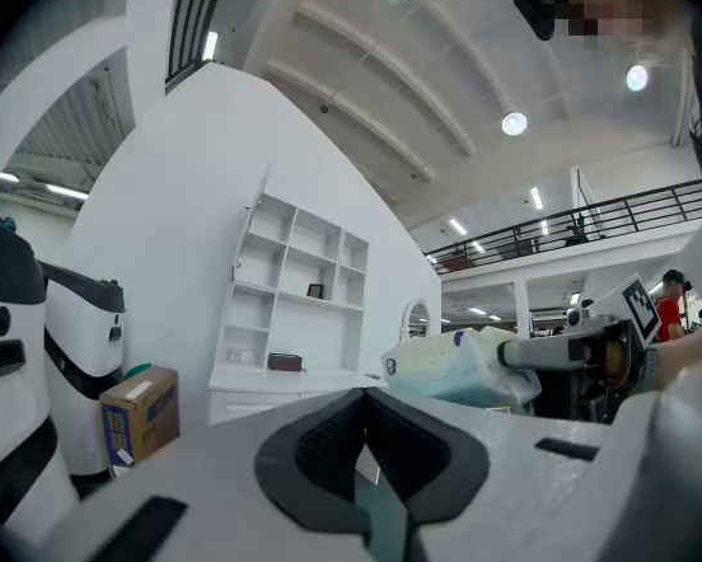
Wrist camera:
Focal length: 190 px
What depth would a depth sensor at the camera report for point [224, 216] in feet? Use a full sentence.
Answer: The depth of point [224, 216] is 4.1 feet.
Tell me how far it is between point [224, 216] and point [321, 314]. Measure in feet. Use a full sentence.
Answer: A string stretched from point [224, 216] to point [321, 314] would measure 3.5 feet.
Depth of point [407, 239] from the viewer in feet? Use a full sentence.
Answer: The camera sees point [407, 239] at a depth of 8.1 feet.
